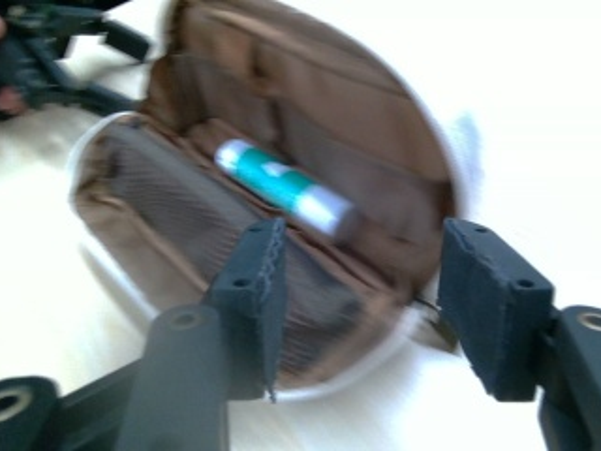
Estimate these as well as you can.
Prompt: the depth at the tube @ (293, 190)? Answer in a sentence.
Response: Judging by eye, the tube @ (293, 190) is 21.8cm from the camera.

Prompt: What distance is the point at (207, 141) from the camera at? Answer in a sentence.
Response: The distance from the camera to the point at (207, 141) comes out to 26.5cm.

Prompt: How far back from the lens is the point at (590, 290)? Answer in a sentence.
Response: The depth of the point at (590, 290) is 19.2cm.

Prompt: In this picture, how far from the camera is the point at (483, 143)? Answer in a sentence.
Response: From the lens, the point at (483, 143) is about 26.3cm away.

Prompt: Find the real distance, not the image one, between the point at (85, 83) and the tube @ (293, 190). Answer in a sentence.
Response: The estimated distance from the tube @ (293, 190) to the point at (85, 83) is 20.4cm.

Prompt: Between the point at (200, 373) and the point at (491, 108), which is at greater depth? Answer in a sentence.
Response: From the camera's viewpoint, the farther of the point at (200, 373) and the point at (491, 108) is the point at (491, 108).

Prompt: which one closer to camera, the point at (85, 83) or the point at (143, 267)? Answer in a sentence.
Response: Between the point at (85, 83) and the point at (143, 267), the lens is nearest to the point at (143, 267).

